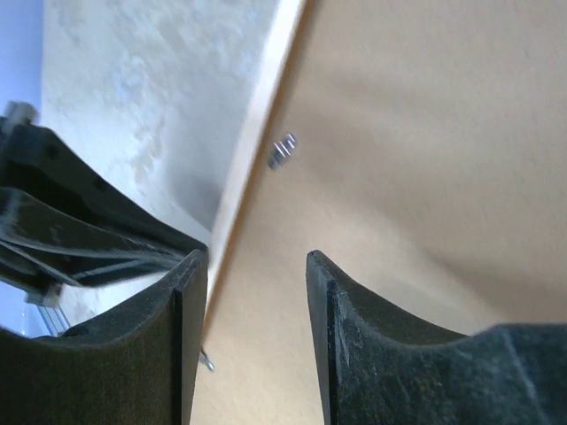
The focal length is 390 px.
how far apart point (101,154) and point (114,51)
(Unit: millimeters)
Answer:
102 mm.
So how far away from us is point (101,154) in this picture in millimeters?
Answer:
384 mm.
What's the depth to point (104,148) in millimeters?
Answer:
378 mm.
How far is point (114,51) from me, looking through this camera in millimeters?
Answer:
341 mm.
